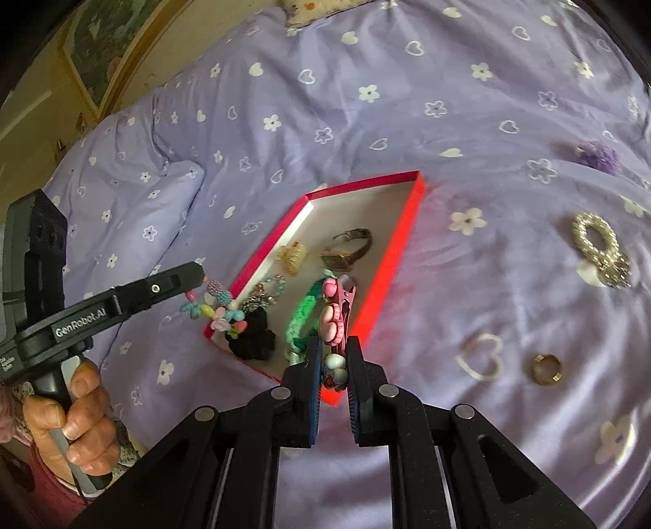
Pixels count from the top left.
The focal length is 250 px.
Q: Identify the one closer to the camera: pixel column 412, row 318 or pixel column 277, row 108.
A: pixel column 412, row 318
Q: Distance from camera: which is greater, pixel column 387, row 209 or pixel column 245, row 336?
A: pixel column 387, row 209
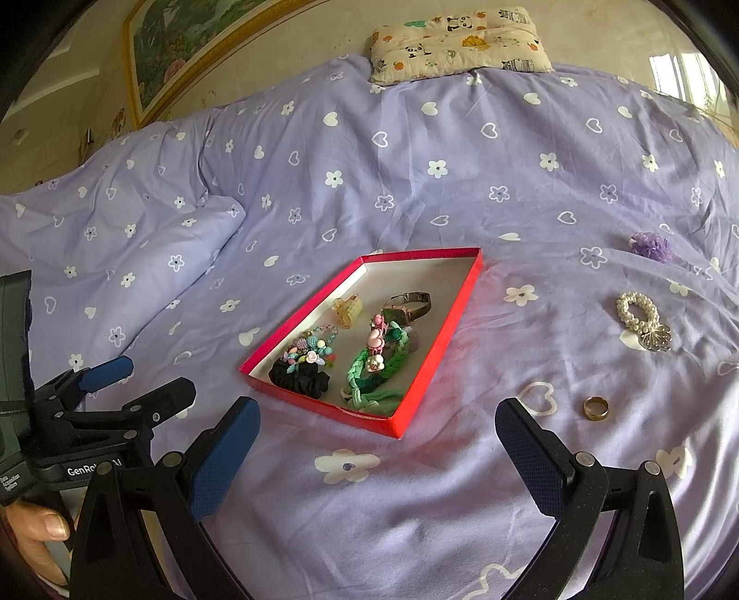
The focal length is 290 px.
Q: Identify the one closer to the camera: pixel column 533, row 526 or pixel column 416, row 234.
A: pixel column 533, row 526
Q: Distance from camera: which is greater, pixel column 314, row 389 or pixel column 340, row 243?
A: pixel column 340, row 243
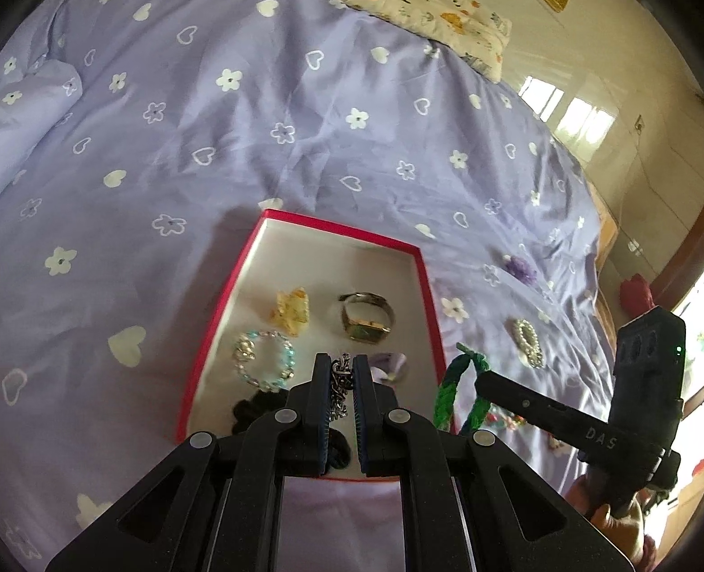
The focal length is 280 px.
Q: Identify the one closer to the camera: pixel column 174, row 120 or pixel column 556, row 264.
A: pixel column 174, row 120
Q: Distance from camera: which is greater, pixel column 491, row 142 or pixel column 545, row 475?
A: pixel column 491, row 142
